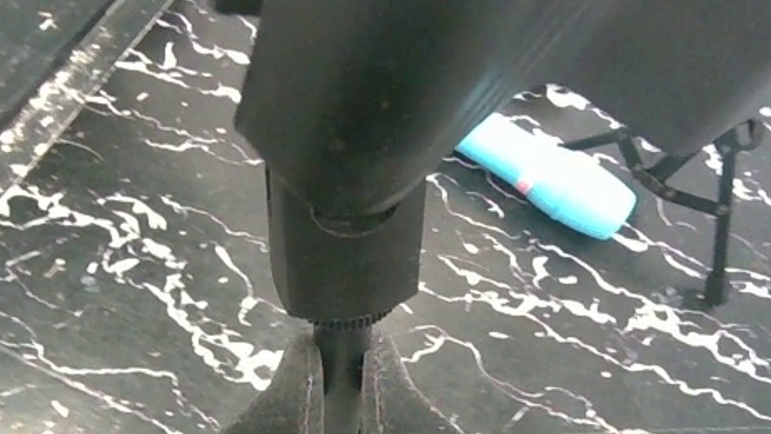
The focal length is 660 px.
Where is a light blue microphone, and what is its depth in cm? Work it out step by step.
Pixel: (564, 182)
Edge pixels: (529, 201), (565, 149)
Size in pixels = √((565 − 529)² + (201 − 149)²) = 63 px
Real size ≈ 4.0 cm
Distance from the camera = focal length × real size / size in pixels = 660 × 4.0 / 63 = 41.9 cm
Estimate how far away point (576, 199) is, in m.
0.417
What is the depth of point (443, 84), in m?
0.061
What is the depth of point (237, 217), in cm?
39.0
